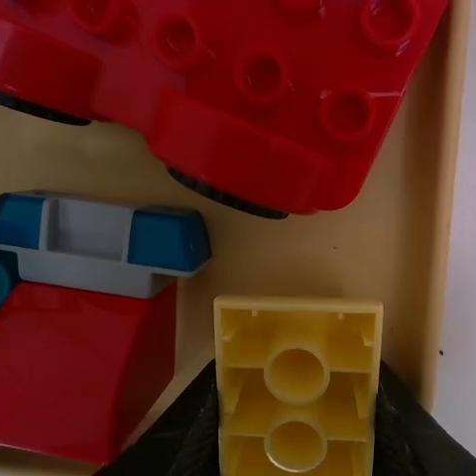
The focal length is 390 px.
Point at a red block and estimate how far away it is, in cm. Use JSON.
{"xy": [75, 364], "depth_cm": 7.7}
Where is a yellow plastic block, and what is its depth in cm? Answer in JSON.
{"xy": [297, 361], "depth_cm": 8.2}
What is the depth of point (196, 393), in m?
0.074
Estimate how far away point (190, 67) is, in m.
0.067
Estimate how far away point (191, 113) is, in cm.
6.1
